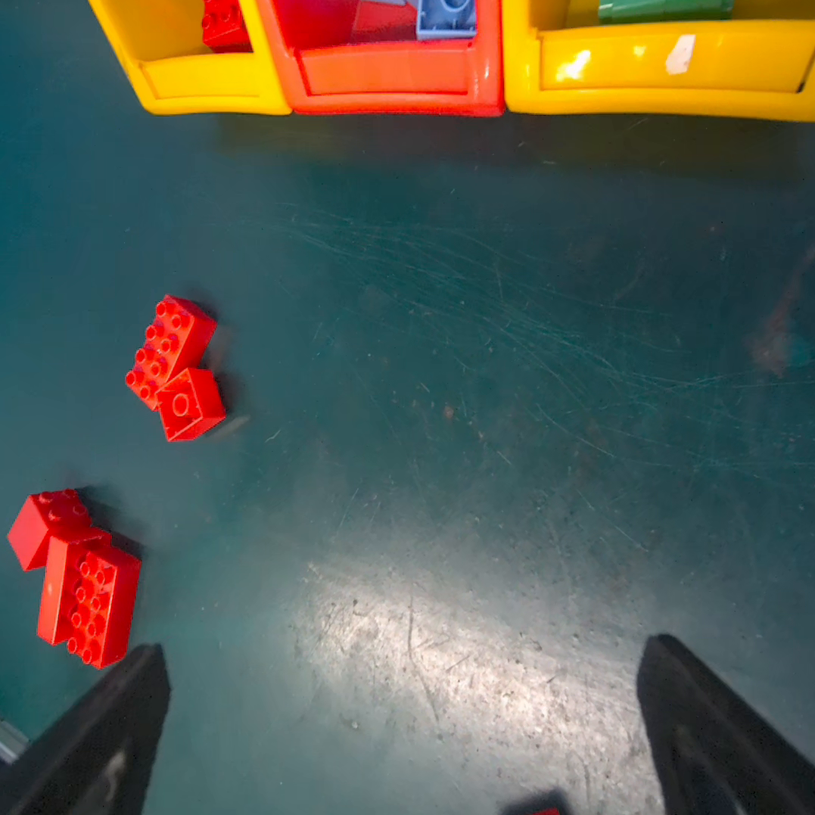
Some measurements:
How much left-right adjustment before the fingers are lined up with the red lego near (177, 337)? Report lengths in cm.
Answer:
Left: 12.4 cm
What's the forward offset of the red lego near (177, 337) from the fingertips along the tool axis? Report lengths in cm.
Answer:
About 23.7 cm
